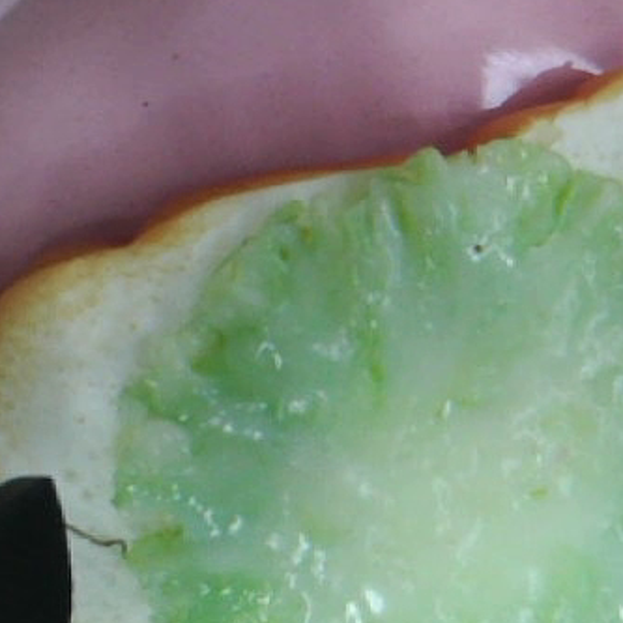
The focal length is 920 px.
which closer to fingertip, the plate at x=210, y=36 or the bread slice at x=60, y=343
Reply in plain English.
The nearer one: the bread slice.
